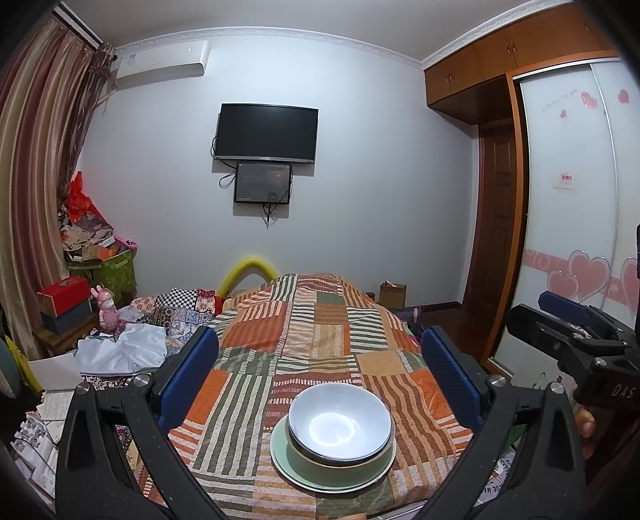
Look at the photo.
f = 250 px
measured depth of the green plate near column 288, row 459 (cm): 25
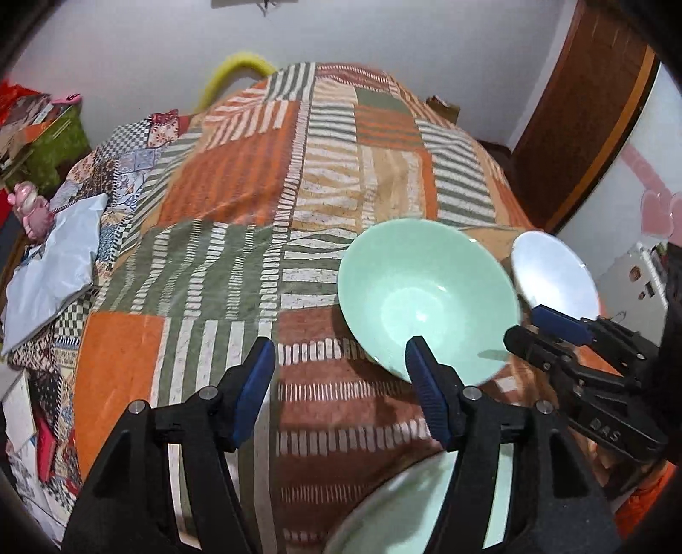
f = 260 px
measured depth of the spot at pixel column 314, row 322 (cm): 20
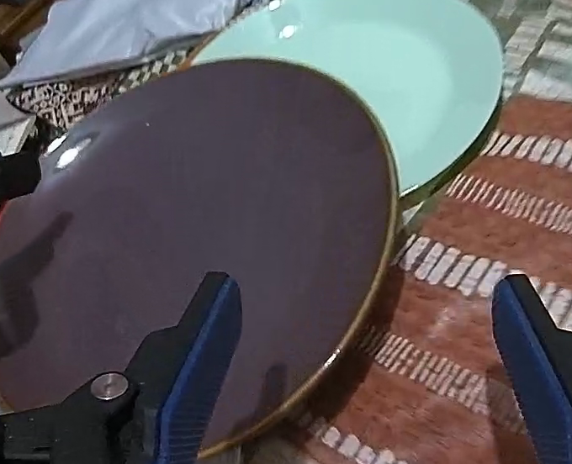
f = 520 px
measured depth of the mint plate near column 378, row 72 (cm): 27
